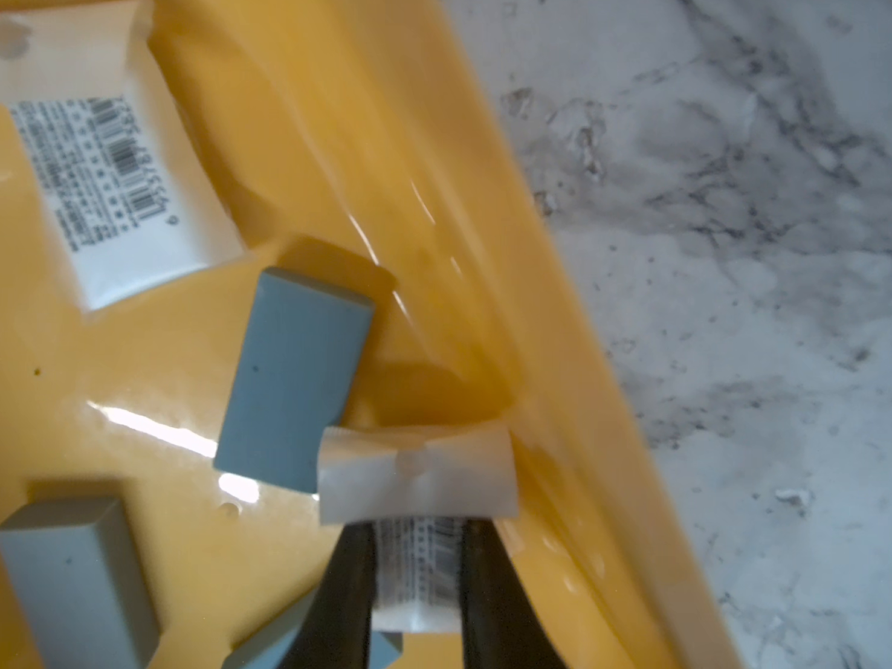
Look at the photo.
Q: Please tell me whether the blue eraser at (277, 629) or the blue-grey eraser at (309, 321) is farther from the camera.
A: the blue eraser
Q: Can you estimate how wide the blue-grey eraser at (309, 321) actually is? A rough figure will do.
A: about 1 inch
